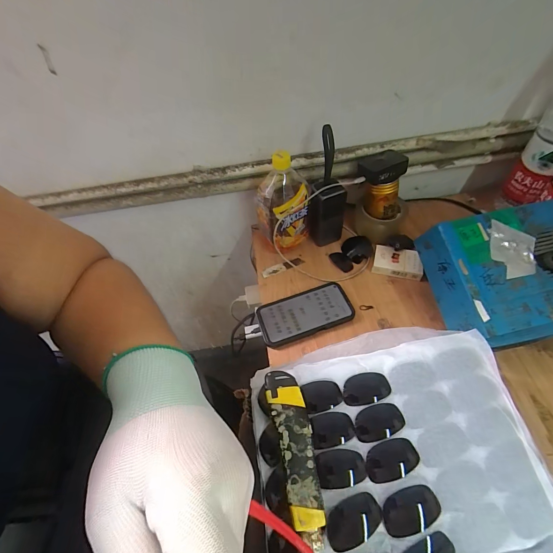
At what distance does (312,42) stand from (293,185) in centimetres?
27.5

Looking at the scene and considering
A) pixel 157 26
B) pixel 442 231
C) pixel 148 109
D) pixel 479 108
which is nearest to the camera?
pixel 157 26

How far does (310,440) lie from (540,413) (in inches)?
14.22

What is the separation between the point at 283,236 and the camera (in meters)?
0.584

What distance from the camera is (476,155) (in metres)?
0.636

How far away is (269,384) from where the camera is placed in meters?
0.338

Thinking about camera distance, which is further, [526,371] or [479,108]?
[479,108]

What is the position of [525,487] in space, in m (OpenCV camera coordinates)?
(0.236, 0.200, 0.285)

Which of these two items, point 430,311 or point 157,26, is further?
point 430,311

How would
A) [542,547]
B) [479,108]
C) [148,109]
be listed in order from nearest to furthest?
[542,547]
[148,109]
[479,108]

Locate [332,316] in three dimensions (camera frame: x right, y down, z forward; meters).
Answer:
(0.098, 0.070, 0.522)

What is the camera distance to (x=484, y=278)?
43.0cm

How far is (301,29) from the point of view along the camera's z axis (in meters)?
0.296

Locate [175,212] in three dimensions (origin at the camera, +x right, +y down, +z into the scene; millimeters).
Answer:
(-211, -134, 631)

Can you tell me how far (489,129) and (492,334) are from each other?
44.1 cm

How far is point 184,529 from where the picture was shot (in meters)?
0.126

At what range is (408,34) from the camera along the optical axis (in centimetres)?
41.3

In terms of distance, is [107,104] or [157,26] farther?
[107,104]

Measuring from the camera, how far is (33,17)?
38.4 centimetres

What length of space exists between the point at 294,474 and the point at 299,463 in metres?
0.010

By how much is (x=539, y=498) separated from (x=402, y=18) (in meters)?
0.543

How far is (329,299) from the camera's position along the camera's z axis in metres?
0.547

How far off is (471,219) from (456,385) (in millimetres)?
261
